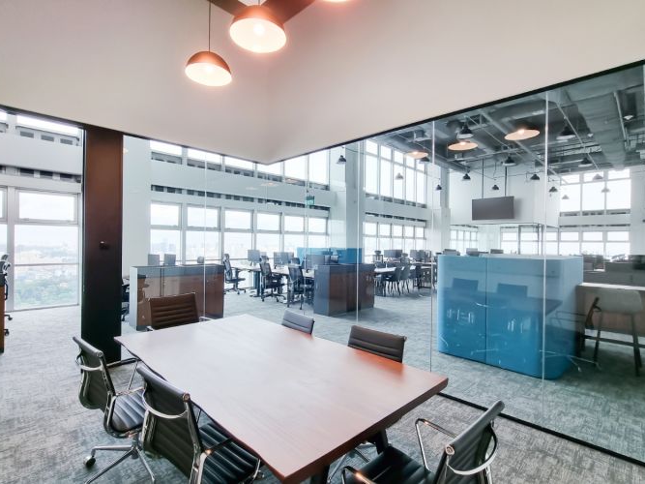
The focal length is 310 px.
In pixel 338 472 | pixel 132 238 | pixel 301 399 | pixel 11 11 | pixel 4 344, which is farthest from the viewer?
pixel 132 238

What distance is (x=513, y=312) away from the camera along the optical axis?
383 centimetres

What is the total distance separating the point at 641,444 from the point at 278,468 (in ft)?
10.3

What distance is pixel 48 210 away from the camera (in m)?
7.08

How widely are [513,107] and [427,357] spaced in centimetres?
336

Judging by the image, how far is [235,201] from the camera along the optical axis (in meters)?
6.40

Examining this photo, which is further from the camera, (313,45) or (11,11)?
(313,45)

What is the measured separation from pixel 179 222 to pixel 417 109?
16.5 ft

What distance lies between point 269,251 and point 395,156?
3.57 meters

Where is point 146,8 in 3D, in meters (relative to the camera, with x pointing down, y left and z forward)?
(-2.43, 1.84, 3.22)

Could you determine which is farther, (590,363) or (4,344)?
(4,344)

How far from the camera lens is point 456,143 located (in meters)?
4.27

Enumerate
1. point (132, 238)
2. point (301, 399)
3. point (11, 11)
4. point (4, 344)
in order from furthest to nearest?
point (132, 238)
point (4, 344)
point (11, 11)
point (301, 399)

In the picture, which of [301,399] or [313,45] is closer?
[301,399]

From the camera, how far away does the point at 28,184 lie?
6692mm

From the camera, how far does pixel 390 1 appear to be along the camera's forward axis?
10.0ft

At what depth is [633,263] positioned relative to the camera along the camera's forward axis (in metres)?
2.76

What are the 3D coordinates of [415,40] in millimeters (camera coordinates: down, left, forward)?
(-1977, -904, 3106)

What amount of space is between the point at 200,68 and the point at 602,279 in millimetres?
3961

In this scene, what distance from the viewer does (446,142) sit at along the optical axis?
4.26 m

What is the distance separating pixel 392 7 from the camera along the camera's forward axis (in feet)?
10.1

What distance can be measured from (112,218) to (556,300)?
529cm

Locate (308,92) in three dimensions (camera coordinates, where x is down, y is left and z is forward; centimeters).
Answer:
(-202, 19, 424)
